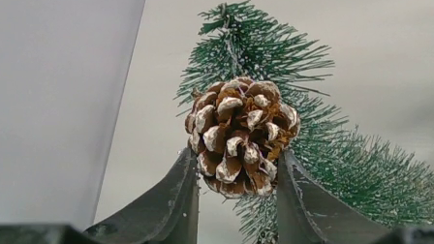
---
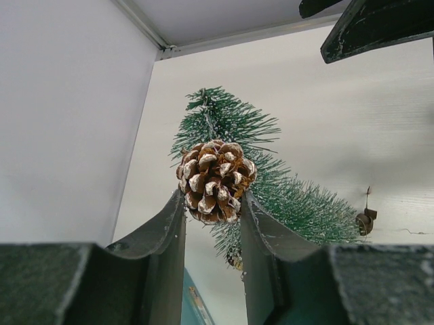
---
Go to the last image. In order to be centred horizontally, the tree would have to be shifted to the left.
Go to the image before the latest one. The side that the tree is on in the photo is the right.
